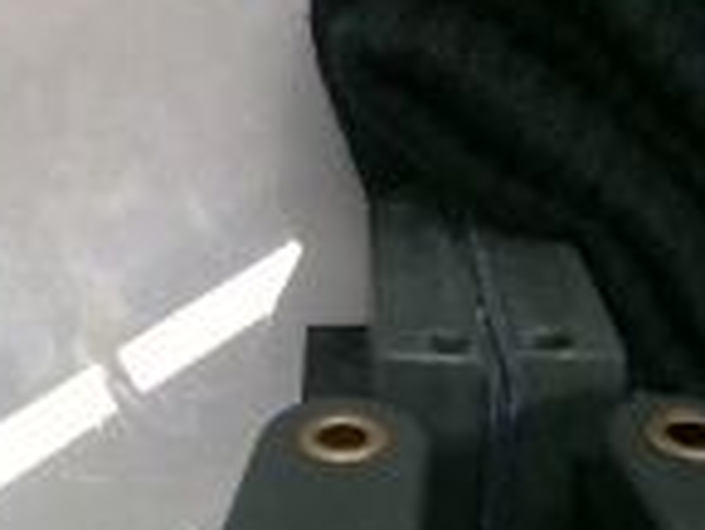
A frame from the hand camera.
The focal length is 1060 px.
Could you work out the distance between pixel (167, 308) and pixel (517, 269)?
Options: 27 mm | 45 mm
45 mm
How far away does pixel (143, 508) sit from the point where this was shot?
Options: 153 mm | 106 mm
106 mm
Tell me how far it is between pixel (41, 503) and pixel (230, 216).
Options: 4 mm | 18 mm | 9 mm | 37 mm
37 mm
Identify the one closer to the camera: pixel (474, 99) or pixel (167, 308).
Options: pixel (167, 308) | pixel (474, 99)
pixel (474, 99)
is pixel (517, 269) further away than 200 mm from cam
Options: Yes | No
No
